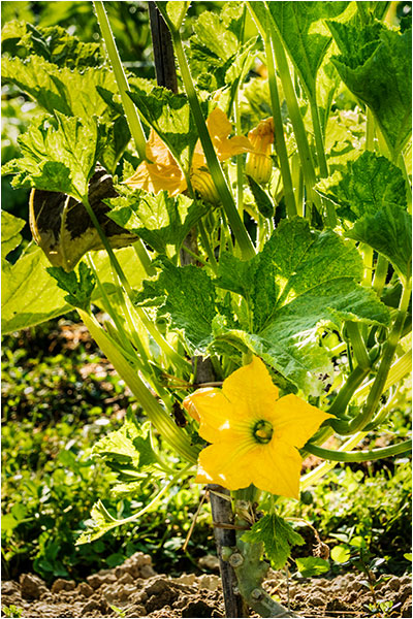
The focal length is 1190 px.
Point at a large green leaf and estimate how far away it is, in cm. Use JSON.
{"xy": [273, 302], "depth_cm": 108.9}
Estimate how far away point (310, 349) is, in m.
1.005
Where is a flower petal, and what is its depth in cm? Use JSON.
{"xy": [252, 391], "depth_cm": 112.5}
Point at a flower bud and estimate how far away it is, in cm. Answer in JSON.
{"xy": [260, 152], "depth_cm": 130.1}
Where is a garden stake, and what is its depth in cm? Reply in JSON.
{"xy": [202, 365], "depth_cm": 131.9}
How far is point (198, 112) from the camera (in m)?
1.155
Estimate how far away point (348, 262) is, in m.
1.060
